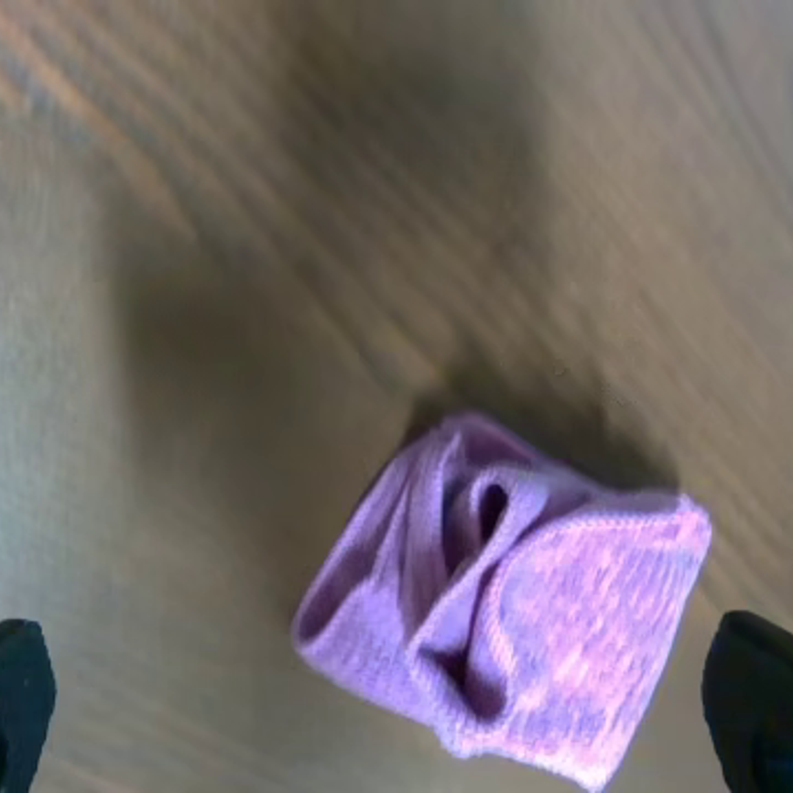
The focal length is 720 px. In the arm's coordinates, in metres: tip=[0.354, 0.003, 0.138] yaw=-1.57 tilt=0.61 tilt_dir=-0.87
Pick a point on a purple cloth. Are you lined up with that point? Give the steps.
Purple cloth: pixel (494, 604)
Where the gripper would land if it went straight down: (140, 469)
Gap right in the picture ≈ 0.091 m
Gap up in the picture ≈ -0.037 m
Picture right, in the arm's axes = (cos(yaw), sin(yaw)) = (cos(-1.57), sin(-1.57)) = (0.001, -1.000)
Picture up, in the arm's axes = (-sin(yaw), cos(yaw)) = (1.000, 0.001)
Move = gap right × picture right + gap up × picture up = 0.091 × (0.001, -1.000) + (-0.037) × (1.000, 0.001) = (-0.037, -0.091) m
New position = tip + move = (0.354, 0.003) + (-0.037, -0.091) = (0.317, -0.088) m
Distance to move = √((-0.037)² + (-0.091)²) = 0.098 m
Lined up (within 0.02 m)? 0.098 ≥ 0.02, so no
